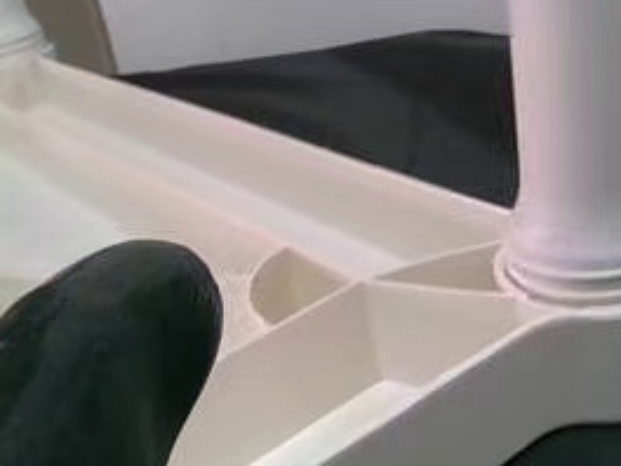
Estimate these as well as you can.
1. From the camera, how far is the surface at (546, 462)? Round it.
23 cm, roughly.
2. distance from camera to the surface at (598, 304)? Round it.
Roughly 22 cm from the viewpoint.
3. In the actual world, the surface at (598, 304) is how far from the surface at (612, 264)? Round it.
Somewhere around 1 cm.
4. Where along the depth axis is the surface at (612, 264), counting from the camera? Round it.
It's 22 cm away.
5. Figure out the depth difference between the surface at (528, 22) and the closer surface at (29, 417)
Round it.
15 cm more distance.
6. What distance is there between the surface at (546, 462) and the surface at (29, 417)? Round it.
I'd say 18 cm.
